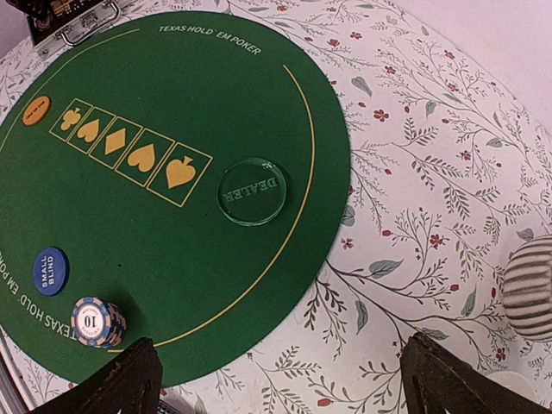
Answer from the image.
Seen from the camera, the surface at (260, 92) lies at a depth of 12 inches.
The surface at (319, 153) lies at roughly 11 inches from the camera.
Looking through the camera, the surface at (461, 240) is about 10 inches away.
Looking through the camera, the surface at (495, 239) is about 10 inches away.
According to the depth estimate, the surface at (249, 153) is 11 inches from the camera.
